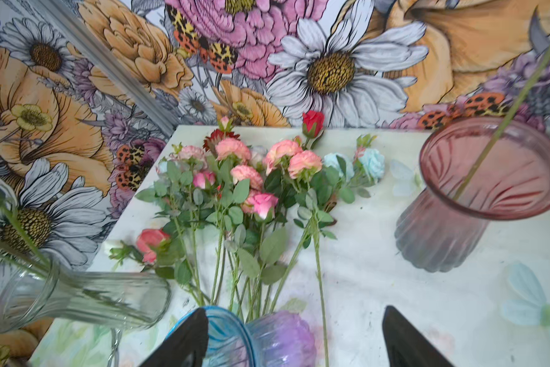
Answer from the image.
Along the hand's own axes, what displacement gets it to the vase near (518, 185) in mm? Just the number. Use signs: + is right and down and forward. (191, -16, 103)
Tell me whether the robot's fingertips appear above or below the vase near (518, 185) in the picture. below
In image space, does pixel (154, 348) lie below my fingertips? yes
